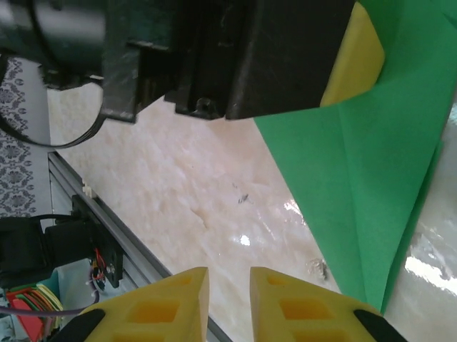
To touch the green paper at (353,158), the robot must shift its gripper 62 mm to the right, 19 mm up and 60 mm forward.
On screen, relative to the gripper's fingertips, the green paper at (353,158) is higher.
